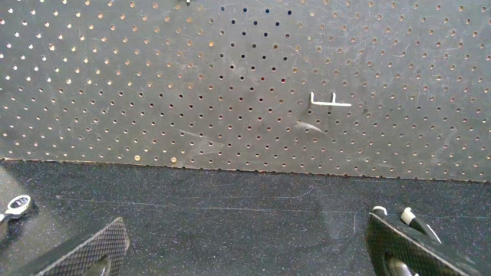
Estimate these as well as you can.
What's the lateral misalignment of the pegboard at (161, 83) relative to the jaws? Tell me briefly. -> Laterally, the pegboard at (161, 83) lies away from the gripper tips by 4.6 in left.
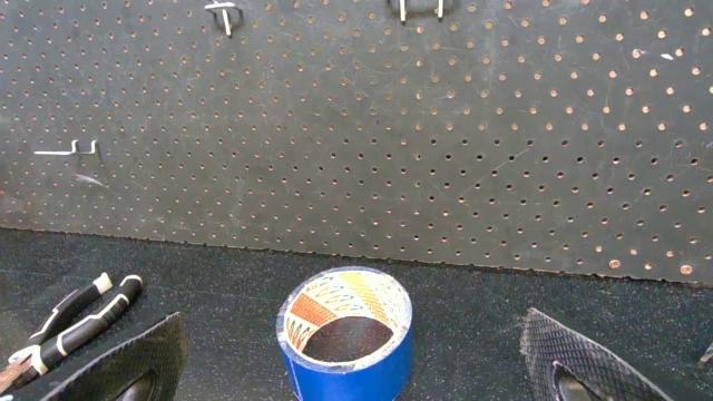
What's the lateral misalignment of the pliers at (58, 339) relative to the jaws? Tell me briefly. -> Laterally, the pliers at (58, 339) lies away from the gripper tips by 9.3 in left.
